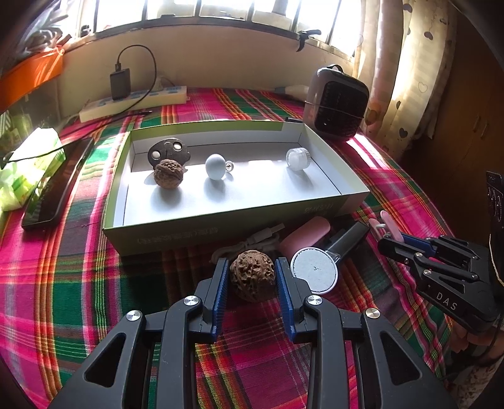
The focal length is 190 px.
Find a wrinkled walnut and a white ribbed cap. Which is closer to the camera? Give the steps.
Wrinkled walnut: at (251, 274), depth ≈ 10.3 cm
White ribbed cap: at (298, 159), depth ≈ 21.6 cm
Compare the depths: 10.3 < 21.6
Closer: wrinkled walnut
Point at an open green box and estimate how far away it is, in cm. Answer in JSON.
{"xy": [220, 231], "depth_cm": 14.0}
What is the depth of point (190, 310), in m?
0.070
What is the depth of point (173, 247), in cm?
13.7
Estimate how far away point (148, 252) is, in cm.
13.2
